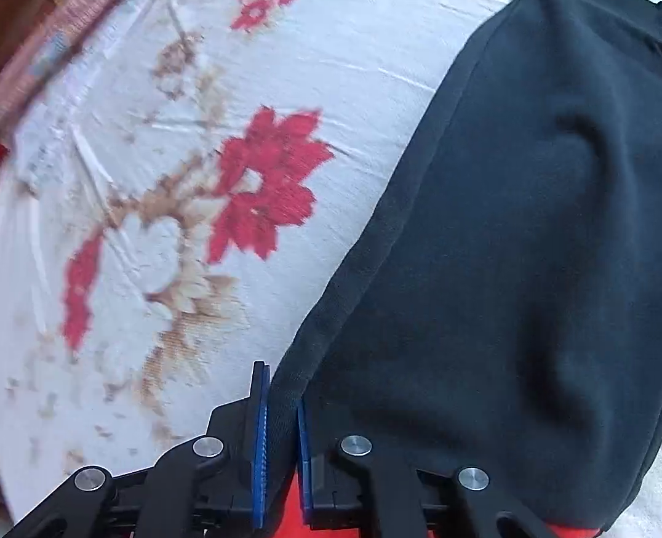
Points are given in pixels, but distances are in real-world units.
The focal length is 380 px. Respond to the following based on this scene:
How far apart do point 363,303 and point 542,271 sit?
3.11 inches

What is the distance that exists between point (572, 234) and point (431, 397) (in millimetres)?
92

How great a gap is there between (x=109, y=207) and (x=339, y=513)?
0.372m

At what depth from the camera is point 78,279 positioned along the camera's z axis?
13.17 inches

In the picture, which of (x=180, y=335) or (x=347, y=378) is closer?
(x=347, y=378)

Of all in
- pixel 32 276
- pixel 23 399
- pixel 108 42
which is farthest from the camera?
pixel 108 42

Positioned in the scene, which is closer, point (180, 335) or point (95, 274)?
point (180, 335)

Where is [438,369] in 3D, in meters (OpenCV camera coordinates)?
(0.045, 0.041, 0.149)

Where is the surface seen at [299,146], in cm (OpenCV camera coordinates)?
(-1.9, -8.1, 24.3)

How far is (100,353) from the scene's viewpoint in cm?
28.8

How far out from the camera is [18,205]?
0.506 meters

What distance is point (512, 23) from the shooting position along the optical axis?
6.96 inches

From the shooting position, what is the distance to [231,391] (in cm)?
21.9

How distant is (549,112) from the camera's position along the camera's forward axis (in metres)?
0.153

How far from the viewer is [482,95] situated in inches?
6.58

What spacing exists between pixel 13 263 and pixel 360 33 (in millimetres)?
596

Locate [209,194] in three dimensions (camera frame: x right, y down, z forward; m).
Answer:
(-0.090, -0.057, 0.270)

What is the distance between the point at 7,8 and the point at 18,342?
1281 mm

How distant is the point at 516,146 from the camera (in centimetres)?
15.6

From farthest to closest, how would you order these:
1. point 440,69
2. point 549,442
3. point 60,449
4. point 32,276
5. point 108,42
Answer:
point 108,42, point 32,276, point 60,449, point 440,69, point 549,442

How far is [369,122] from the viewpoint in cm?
22.4

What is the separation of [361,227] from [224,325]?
0.347ft

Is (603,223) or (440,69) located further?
(440,69)
